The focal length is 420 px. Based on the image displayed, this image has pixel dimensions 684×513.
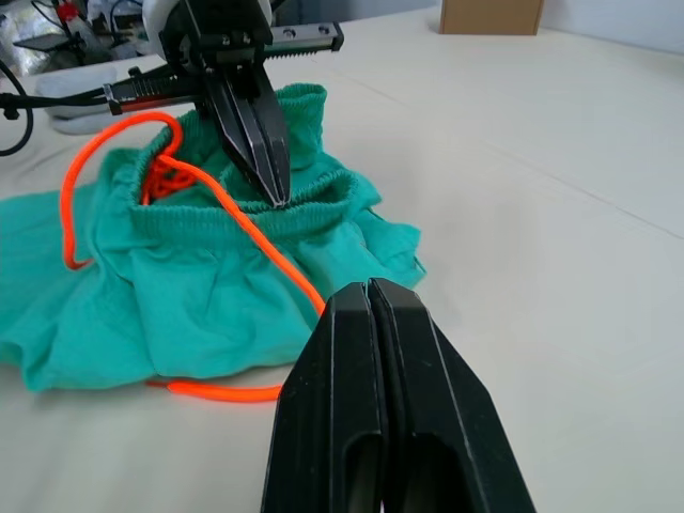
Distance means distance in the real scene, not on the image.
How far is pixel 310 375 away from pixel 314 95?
21.0cm

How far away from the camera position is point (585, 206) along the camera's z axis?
0.917 ft

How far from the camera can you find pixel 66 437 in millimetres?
163

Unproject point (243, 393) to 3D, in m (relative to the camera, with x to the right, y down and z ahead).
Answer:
(-0.042, 0.059, 0.170)

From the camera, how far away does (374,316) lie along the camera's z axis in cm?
7.6

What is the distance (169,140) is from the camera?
0.229 m

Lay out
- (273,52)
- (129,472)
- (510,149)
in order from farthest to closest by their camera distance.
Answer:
(510,149) > (273,52) > (129,472)

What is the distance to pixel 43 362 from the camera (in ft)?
0.569

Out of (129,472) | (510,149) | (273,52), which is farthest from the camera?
(510,149)

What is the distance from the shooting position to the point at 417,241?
22.0 centimetres

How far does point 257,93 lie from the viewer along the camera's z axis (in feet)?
0.703

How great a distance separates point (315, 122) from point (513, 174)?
0.159 meters

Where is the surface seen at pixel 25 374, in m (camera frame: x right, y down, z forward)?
(-0.130, 0.050, 0.166)

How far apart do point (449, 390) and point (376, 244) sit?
0.161 m

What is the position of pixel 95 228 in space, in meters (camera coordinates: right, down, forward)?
(-0.123, -0.011, 0.203)

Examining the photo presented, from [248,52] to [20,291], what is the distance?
0.163 m

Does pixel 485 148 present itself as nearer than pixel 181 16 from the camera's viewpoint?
No

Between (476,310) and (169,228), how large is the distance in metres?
0.152

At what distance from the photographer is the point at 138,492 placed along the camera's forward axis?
151 millimetres

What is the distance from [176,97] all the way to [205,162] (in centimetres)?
4.1

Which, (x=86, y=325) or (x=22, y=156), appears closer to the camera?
(x=86, y=325)

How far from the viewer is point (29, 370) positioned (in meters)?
0.168

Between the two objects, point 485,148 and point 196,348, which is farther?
point 485,148
